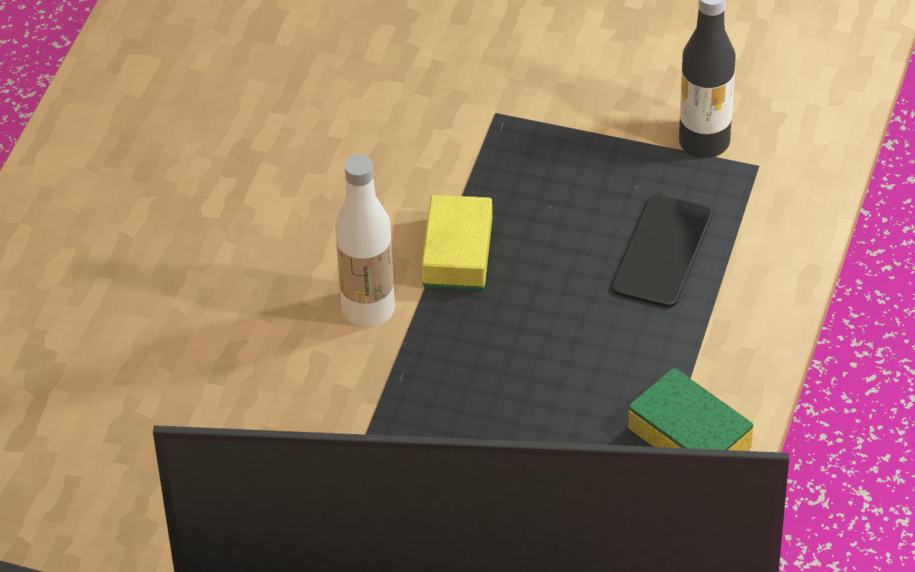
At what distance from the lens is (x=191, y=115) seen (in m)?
3.722

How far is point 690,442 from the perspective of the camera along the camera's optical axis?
333.4cm

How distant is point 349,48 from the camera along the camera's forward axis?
3.789 m

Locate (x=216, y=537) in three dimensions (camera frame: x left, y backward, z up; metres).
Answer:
(0.226, -2.967, -0.236)

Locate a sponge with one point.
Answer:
(457, 242)

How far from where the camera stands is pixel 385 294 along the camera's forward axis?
3.473 m

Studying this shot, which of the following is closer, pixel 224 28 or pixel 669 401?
pixel 669 401

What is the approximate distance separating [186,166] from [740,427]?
0.751 m

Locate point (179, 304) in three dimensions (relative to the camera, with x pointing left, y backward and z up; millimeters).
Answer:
(310, -3529, -21)

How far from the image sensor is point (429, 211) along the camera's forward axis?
3559 mm

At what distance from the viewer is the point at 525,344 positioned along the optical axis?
3.477 meters

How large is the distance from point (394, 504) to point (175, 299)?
703 millimetres

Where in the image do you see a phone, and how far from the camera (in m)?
(663,250), 3.553 m

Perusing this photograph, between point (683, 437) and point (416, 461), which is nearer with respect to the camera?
point (416, 461)

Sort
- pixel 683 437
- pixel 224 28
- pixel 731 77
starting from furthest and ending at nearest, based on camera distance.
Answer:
pixel 224 28, pixel 731 77, pixel 683 437

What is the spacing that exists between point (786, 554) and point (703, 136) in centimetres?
78.4

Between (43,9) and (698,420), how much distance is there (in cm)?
187.8

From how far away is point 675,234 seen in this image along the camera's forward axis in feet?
11.706

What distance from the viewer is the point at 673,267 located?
353.6 centimetres
